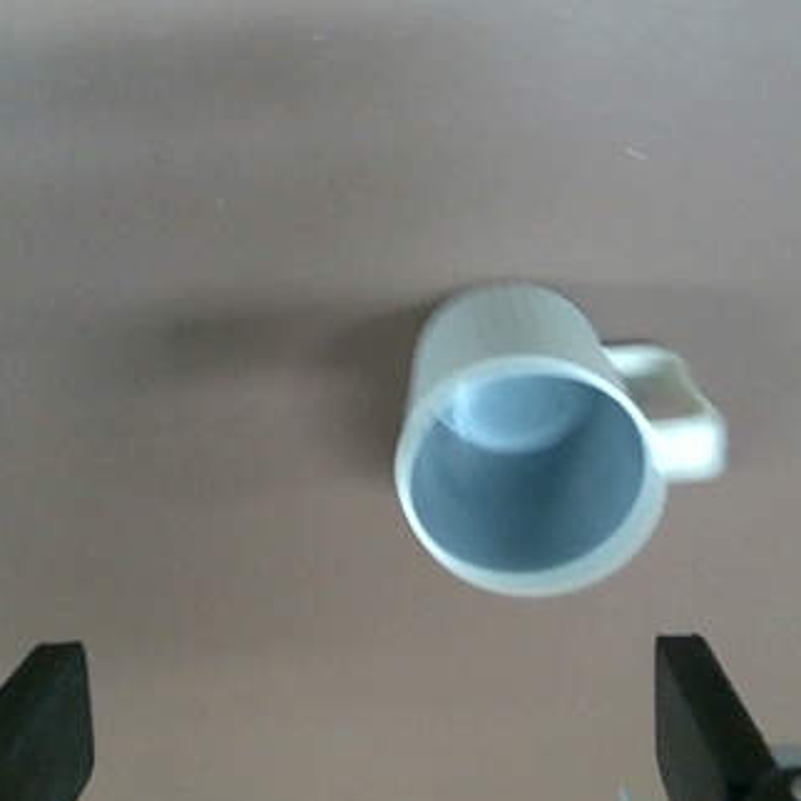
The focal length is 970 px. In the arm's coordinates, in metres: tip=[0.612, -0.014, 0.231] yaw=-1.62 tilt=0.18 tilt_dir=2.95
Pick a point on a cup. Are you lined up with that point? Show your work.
Cup: pixel (533, 441)
Going straight down, the gripper lands at: (420, 282)
Offset right in the picture ≈ 0.046 m
Offset up in the picture ≈ -0.068 m
Picture right, in the arm's axes = (cos(yaw), sin(yaw)) = (cos(-1.62), sin(-1.62)) = (-0.049, -0.999)
Picture up, in the arm's axes = (-sin(yaw), cos(yaw)) = (0.999, -0.049)
Move = offset right × picture right + offset up × picture up = 0.046 × (-0.049, -0.999) + (-0.068) × (0.999, -0.049) = (-0.070, -0.043) m
Target = tip + move = (0.612, -0.014) + (-0.070, -0.043) = (0.542, -0.057) m
Distance to move = √((-0.070)² + (-0.043)²) = 0.082 m
Lined up (within 0.02 m)? 0.082 ≥ 0.02, so no
